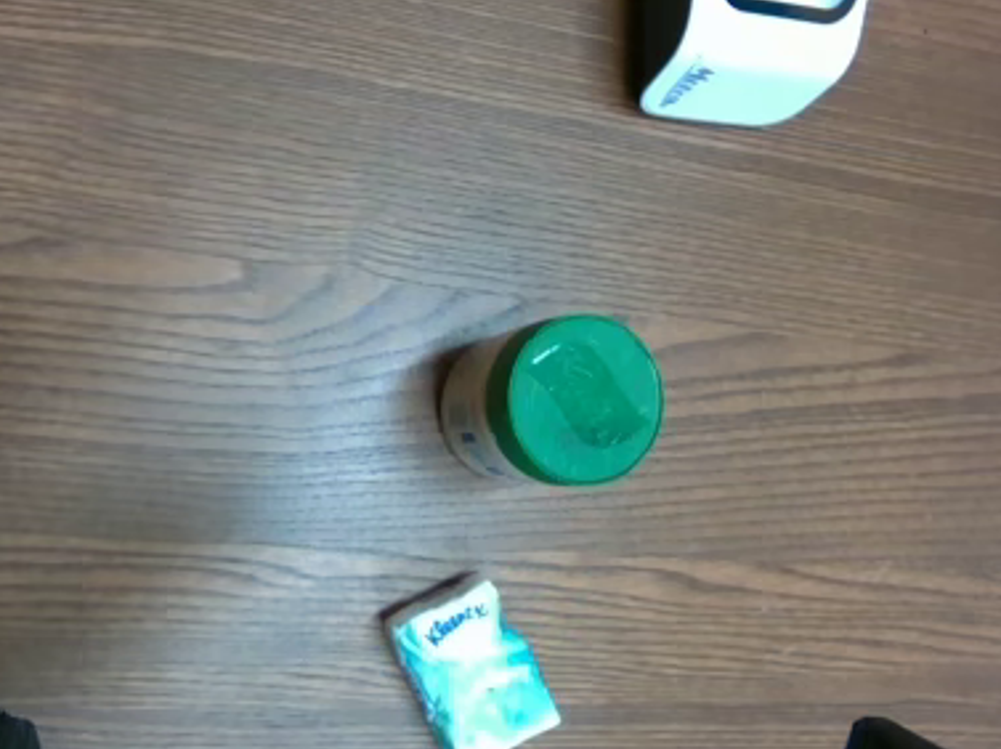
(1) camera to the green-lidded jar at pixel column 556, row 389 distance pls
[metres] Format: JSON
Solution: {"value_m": 0.321}
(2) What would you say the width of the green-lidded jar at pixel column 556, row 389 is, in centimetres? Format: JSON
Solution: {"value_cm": 6.1}
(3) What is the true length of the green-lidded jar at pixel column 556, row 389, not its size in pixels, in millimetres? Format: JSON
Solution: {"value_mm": 93}
